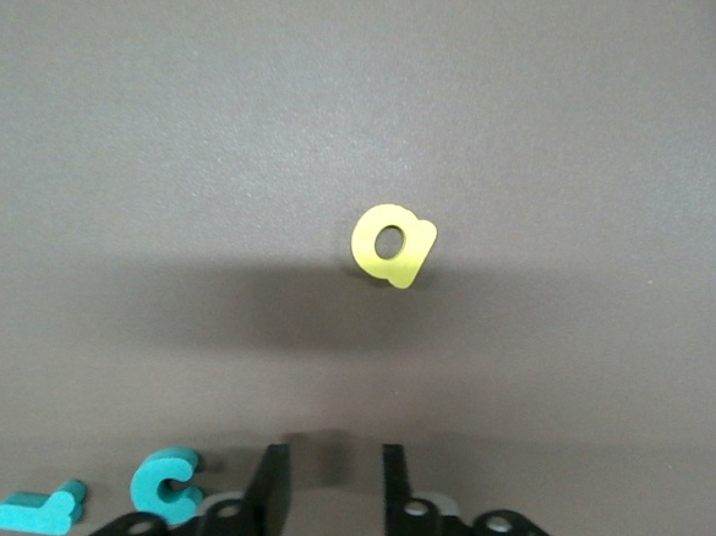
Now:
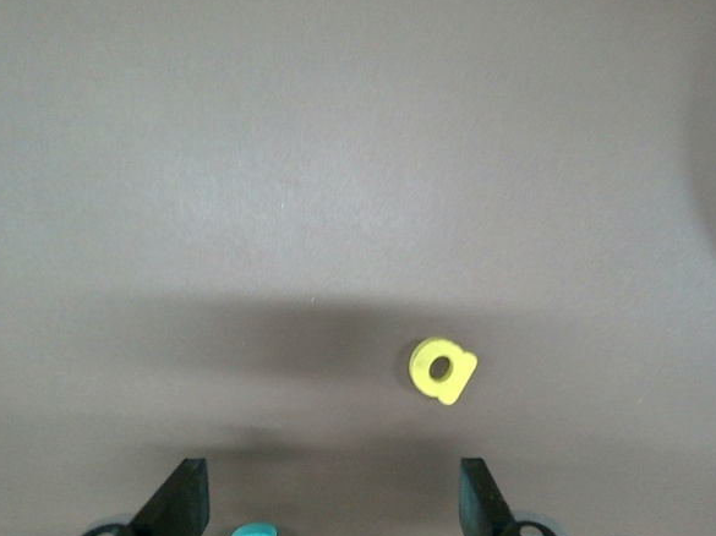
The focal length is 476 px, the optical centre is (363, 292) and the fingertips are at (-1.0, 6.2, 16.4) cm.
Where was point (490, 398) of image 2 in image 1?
[456, 281]
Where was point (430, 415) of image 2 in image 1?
[381, 304]
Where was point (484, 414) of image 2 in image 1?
[449, 301]
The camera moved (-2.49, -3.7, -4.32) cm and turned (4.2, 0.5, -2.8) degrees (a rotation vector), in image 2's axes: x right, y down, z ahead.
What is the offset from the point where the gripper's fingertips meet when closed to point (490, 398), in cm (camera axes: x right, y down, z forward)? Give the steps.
Same point in image 1: (456, 281)
Lens distortion: small
Corrected for the turn = (456, 281) rotated by (-4.2, -0.5, 2.8) degrees = (451, 320)
Disparity in y = 320 - 398 = -78 px
Pixels from centre = 320 - 292 = 28 px
Depth = (focal length * move down - pixels from centre * move ahead) / disparity = (476 * (-3.7) - 28 * (-4.32)) / (-78) = (-1761.2 - (-120.96)) / (-78) = -1640.24 / (-78) = 21.0 cm
Right of the camera = (x - centre x) * depth / focal length = (490 - 363) * 21.0 / 476 = 5.6 cm
Down from the camera = (y - centre y) * depth / focal length = (398 - 292) * 21.0 / 476 = 4.7 cm
Offset = (right, down, depth) - fingertips = (5.6, 4.7, 21.0) - (-1.0, 6.2, 16.4) = (6.6, -1.5, 4.6) cm
Between the fingers? no
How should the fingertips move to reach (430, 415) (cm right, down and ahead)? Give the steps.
Same point in image 1: (381, 304)
Lens distortion: small
Corrected for the turn = (381, 304) rotated by (-4.2, -0.5, 2.8) degrees = (375, 340)
Disparity in y = 340 - 415 = -75 px
Pixels from centre = 340 - 292 = 48 px
Depth = (focal length * move down - pixels from centre * move ahead) / disparity = (476 * (-3.7) - 48 * (-4.32)) / (-75) = (-1761.2 - (-207.36)) / (-75) = -1553.84 / (-75) = 20.7 cm
Right of the camera = (x - centre x) * depth / focal length = (430 - 363) * 20.7 / 476 = 2.9 cm
Down from the camera = (y - centre y) * depth / focal length = (415 - 292) * 20.7 / 476 = 5.3 cm
Offset = (right, down, depth) - fingertips = (2.9, 5.3, 20.7) - (-1.0, 6.2, 16.4) = (3.9, -0.9, 4.3) cm
Between the fingers? no
